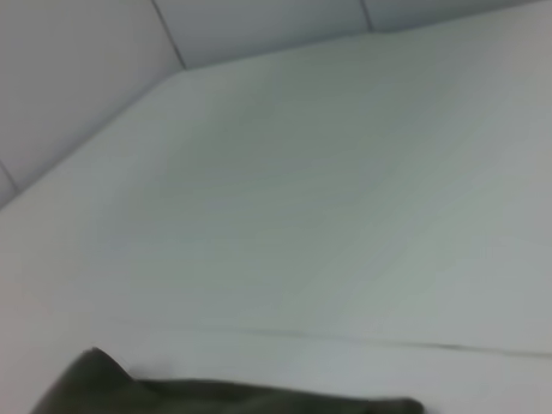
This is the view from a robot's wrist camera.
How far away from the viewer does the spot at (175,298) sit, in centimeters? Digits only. 60.2
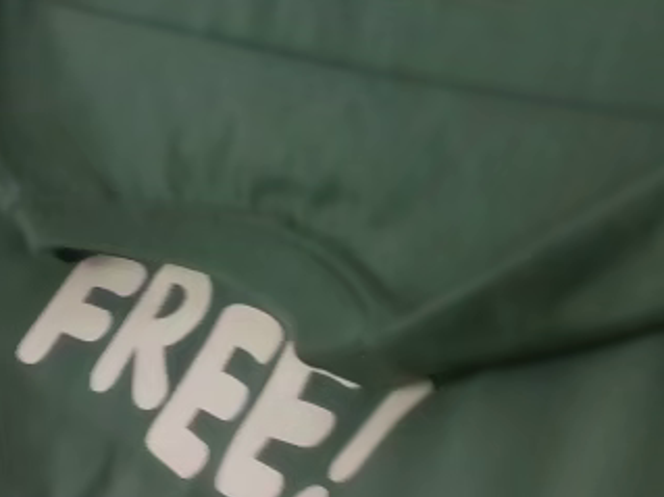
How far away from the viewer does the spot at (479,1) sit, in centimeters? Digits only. 37.6
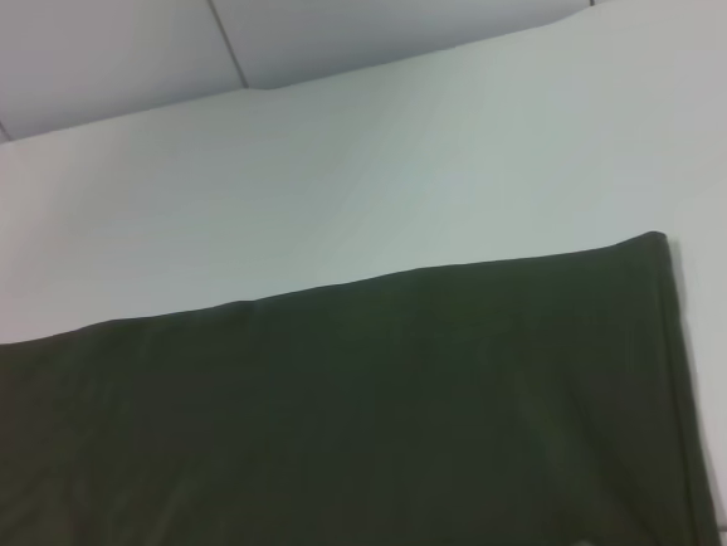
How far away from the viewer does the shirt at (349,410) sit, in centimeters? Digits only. 41.8
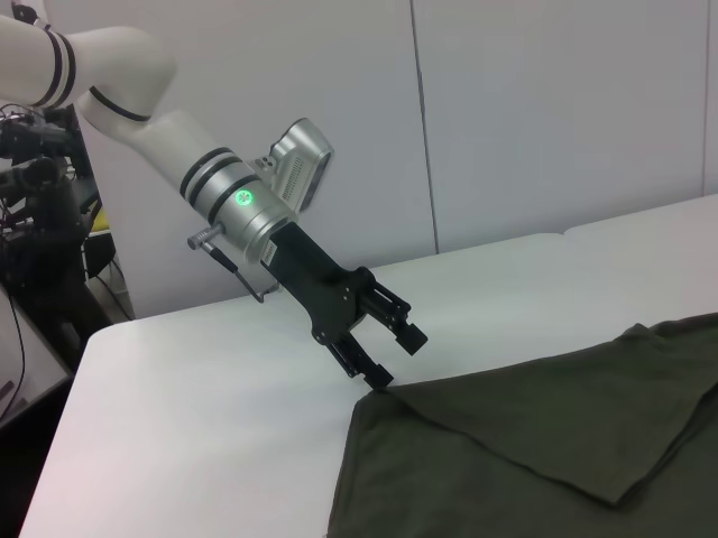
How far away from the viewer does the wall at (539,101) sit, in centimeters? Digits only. 87.6
